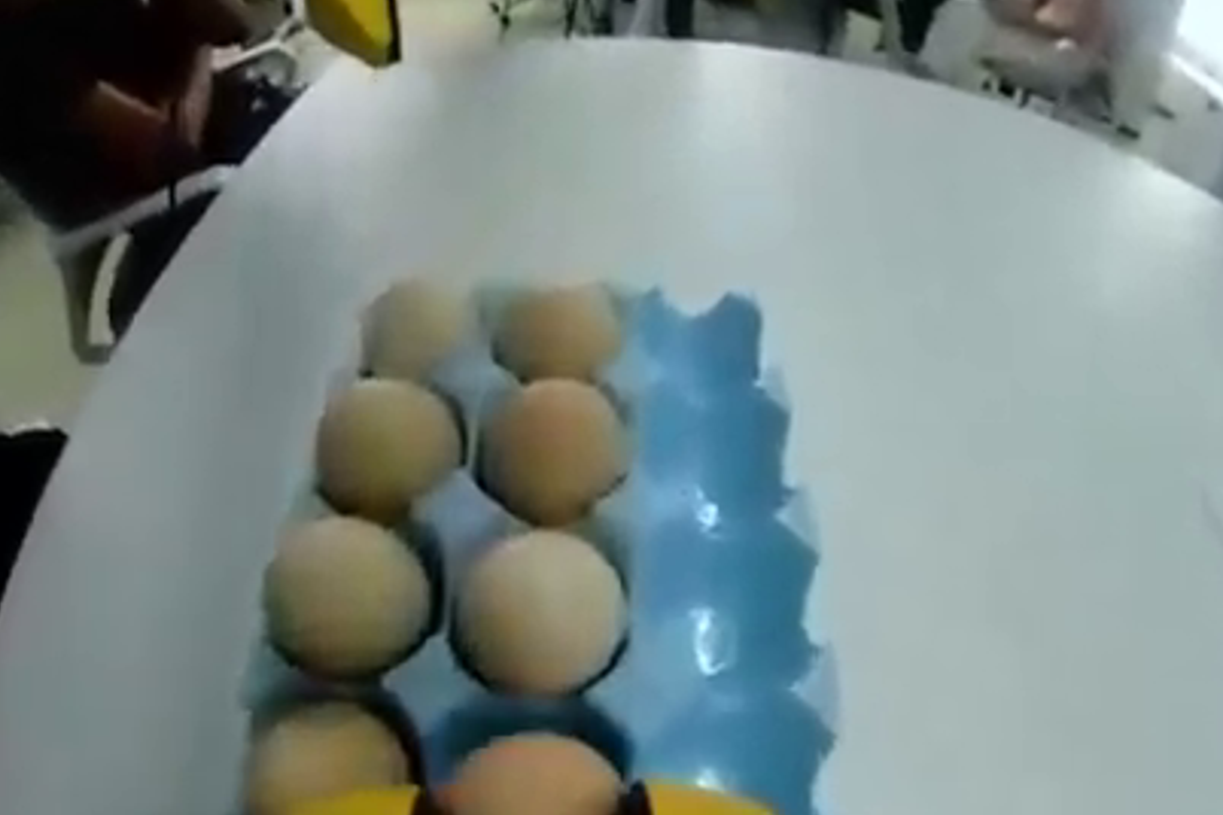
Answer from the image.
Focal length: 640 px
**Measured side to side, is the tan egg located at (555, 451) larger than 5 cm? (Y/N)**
N.

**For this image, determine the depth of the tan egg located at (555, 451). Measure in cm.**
15.9

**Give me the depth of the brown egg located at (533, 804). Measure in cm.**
9.9

